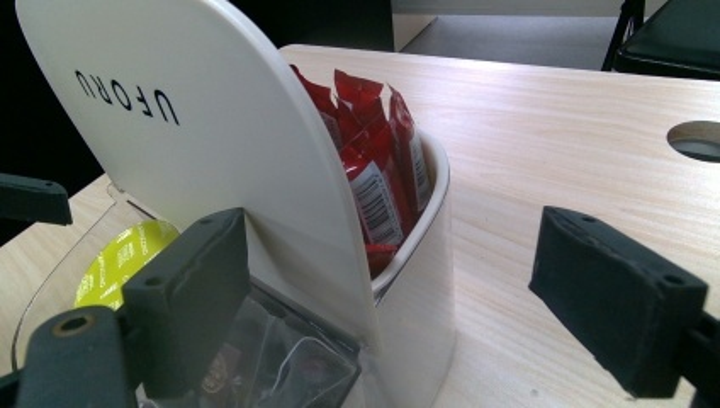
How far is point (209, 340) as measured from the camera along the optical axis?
0.244ft

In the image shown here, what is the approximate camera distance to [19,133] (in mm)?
701

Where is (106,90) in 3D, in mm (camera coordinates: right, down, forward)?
(-71, -32, 103)

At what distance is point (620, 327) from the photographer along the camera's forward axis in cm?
7.0

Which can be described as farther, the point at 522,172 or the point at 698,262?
the point at 522,172

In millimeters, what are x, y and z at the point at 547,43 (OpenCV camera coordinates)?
(805, -685, 1568)

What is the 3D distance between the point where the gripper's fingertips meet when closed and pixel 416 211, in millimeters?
28

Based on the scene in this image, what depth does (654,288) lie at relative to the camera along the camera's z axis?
6.2cm

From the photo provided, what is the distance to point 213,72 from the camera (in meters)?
0.07

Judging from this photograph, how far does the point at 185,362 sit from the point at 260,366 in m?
0.07

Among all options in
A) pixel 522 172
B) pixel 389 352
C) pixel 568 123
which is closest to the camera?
pixel 389 352

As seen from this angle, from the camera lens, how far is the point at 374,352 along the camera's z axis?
0.09 m

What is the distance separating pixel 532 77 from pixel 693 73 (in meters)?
0.55

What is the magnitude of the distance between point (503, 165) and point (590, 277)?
0.24 m

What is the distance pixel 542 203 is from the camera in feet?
0.89

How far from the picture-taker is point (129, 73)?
8.8 cm

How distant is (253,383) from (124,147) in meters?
0.09

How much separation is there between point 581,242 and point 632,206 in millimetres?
222

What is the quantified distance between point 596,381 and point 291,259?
187mm

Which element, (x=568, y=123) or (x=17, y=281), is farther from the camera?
(x=17, y=281)

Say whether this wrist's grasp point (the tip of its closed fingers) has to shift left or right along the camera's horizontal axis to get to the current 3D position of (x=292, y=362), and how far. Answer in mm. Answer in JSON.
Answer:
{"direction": "left", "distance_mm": 31}

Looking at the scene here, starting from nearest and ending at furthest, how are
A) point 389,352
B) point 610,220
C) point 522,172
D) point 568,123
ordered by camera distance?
1. point 389,352
2. point 610,220
3. point 522,172
4. point 568,123

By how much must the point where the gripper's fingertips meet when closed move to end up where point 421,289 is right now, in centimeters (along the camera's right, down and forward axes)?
(1.2, 2.2, 1.0)

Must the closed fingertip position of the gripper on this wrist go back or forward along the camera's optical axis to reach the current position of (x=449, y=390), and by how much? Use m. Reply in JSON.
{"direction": "forward", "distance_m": 0.089}

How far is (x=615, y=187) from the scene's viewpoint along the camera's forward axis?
0.870 ft

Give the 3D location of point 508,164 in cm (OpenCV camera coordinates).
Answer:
(12.4, -3.3, 30.6)

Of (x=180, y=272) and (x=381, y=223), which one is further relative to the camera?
(x=381, y=223)
